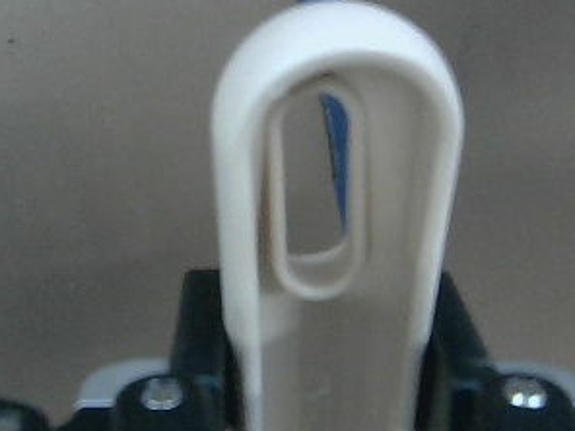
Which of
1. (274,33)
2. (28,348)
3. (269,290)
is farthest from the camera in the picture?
(28,348)

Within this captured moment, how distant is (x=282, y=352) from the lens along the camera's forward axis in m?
0.158

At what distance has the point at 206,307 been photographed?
0.454 feet

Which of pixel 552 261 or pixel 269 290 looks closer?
pixel 269 290

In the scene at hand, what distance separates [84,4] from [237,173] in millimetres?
108

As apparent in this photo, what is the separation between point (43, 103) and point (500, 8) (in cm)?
11.1

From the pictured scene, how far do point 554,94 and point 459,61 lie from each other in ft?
0.078

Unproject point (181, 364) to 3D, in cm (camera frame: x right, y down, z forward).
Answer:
(-1.4, 2.0, 12.3)

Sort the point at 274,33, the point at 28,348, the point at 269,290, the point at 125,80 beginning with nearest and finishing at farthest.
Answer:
1. the point at 274,33
2. the point at 269,290
3. the point at 125,80
4. the point at 28,348

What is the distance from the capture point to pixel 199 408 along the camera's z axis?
0.353ft

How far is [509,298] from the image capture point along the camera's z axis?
9.04 inches

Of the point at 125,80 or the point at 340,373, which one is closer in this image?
the point at 340,373

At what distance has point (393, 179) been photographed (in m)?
0.136

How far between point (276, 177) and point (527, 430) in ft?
0.164

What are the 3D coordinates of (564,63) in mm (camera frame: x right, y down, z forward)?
(65, -36, 210)

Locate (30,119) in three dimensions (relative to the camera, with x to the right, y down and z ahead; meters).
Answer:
(-0.063, -0.024, 0.218)

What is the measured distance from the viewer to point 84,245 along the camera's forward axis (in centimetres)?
22.8

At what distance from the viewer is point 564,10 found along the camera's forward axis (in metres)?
0.206

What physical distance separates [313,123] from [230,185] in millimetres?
98

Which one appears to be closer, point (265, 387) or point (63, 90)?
point (265, 387)

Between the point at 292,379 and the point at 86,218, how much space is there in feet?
0.283

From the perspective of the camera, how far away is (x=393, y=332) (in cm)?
14.8

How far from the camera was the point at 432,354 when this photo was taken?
139 millimetres
